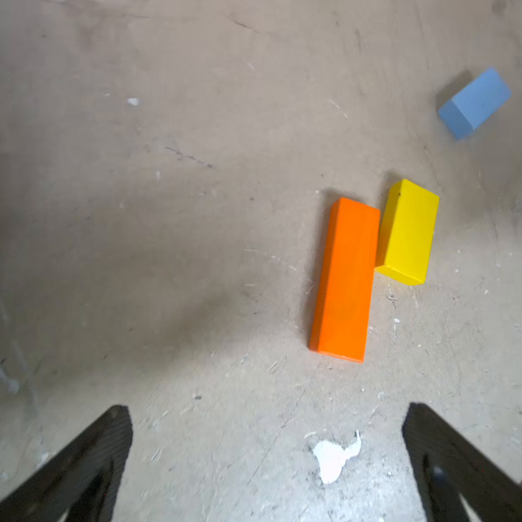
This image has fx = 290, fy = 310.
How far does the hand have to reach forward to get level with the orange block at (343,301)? Approx. 7.8 centimeters.
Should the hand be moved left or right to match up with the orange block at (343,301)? Confirmed: right.
